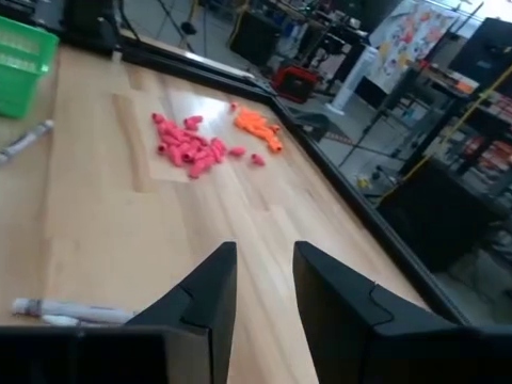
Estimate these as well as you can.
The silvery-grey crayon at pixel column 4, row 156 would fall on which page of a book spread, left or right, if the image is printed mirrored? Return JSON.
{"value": "right"}
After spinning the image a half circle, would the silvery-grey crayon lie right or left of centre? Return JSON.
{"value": "right"}
